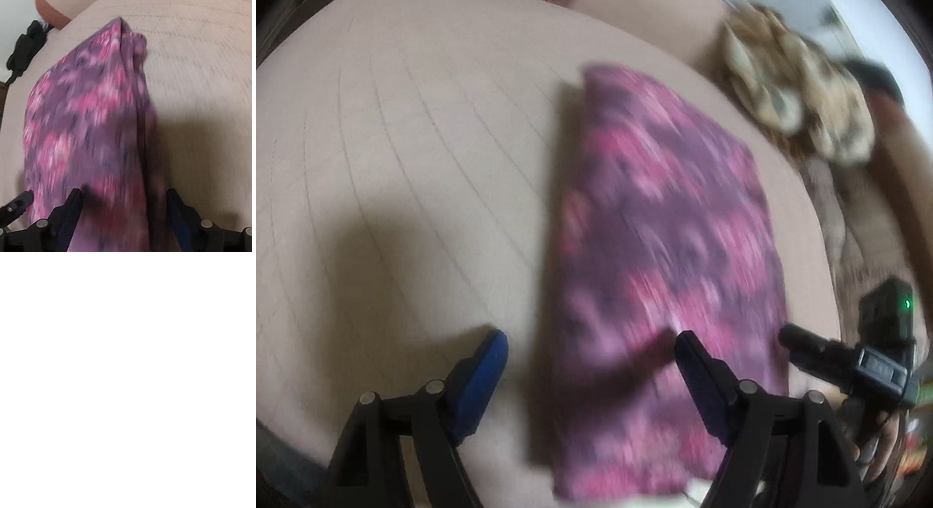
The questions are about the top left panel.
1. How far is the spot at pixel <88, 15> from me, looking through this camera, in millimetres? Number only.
353
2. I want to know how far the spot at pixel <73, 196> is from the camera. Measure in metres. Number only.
0.099
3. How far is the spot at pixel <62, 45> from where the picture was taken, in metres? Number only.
0.377
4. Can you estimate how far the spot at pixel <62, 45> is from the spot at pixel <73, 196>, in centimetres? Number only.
41.1
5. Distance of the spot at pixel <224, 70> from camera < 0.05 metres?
no
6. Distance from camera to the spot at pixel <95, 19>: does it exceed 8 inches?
yes
